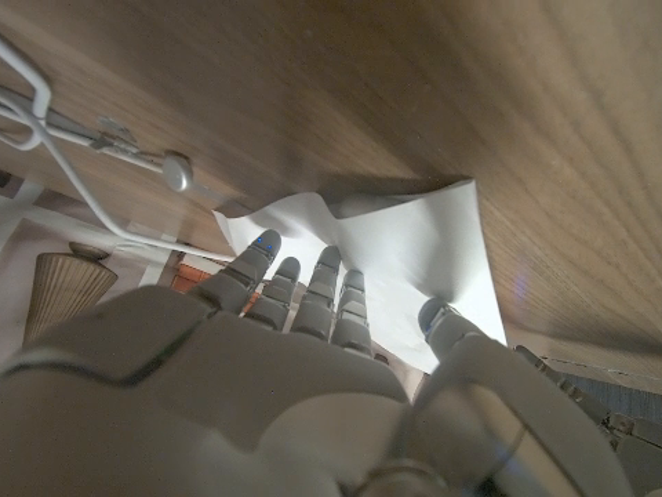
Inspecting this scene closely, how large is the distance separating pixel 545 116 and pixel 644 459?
319 millimetres

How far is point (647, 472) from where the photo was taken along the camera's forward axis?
0.739ft

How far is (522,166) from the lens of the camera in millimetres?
95

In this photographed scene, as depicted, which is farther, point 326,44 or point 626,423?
point 626,423

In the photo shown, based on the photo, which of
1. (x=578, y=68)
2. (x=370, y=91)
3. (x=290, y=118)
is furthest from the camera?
(x=290, y=118)

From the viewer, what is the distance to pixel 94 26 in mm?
99

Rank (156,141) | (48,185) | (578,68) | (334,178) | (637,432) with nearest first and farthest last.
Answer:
(578,68) → (334,178) → (156,141) → (637,432) → (48,185)

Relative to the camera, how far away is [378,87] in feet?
0.279

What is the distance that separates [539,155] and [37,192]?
1.634ft

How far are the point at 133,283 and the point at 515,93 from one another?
47.1 cm

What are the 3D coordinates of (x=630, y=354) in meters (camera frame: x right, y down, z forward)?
(0.297, 0.096, 0.284)

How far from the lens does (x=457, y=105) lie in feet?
0.270

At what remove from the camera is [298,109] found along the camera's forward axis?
104 mm

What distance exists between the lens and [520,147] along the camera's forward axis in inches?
3.47

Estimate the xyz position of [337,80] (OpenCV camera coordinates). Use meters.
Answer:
(0.002, -0.043, 0.088)

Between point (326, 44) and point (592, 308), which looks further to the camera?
point (592, 308)

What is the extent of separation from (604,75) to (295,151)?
0.098 metres

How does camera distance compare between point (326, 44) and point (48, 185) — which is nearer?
point (326, 44)

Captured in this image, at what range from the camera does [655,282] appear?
5.43 inches

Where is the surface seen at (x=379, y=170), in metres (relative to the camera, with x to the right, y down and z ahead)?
(0.020, -0.028, 0.122)

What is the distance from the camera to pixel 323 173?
138mm

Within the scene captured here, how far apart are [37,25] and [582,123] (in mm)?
165

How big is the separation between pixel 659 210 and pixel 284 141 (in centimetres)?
13.1
